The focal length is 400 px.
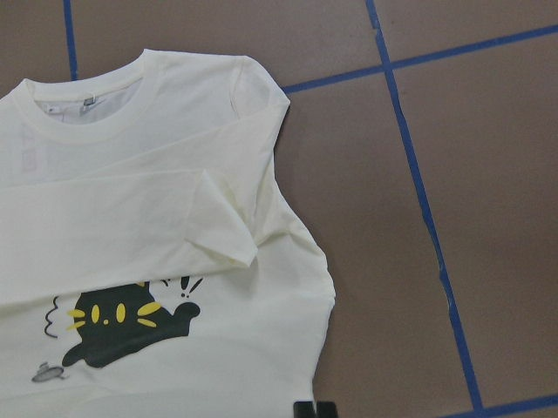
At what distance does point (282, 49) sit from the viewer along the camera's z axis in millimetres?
512

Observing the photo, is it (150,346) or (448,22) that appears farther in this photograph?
(448,22)

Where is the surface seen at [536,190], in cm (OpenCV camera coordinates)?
(28.8, -2.0, 45.1)

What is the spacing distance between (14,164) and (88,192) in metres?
0.113

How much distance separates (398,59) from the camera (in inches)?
19.51

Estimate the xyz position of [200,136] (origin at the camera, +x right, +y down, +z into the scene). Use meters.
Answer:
(-0.097, -0.088, 0.496)

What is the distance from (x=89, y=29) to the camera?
1.781ft

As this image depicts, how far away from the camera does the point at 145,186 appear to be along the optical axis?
0.479m

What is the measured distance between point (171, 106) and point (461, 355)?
44.1cm

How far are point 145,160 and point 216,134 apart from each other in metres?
0.093

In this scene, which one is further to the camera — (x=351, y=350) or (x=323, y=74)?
(x=323, y=74)

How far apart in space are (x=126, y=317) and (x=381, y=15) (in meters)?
0.474

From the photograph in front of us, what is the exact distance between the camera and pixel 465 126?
47.2cm

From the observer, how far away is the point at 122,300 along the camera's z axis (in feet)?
1.472

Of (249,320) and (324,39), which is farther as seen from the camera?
(324,39)

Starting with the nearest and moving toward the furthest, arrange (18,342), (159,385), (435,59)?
(159,385), (18,342), (435,59)

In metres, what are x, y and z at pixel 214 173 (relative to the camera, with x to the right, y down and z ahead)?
(-0.078, -0.041, 0.484)

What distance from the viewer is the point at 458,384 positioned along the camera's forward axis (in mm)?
420

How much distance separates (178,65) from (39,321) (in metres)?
0.347

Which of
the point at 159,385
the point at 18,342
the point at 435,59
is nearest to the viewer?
the point at 159,385

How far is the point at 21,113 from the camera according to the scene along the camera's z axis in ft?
1.707

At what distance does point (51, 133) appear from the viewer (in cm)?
51.1

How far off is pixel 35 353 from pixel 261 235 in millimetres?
279
